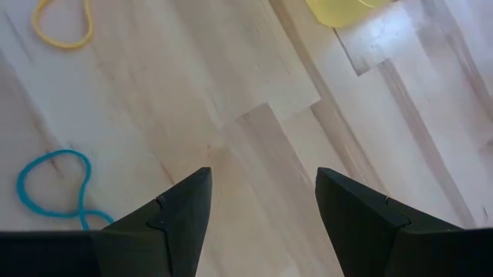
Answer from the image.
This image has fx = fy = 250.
TCP lateral offset to the translucent yellow plastic bin seen at (x=337, y=12):
right by 6 cm
TCP advance needed to reach the translucent yellow plastic bin seen at (x=337, y=12):
12 cm
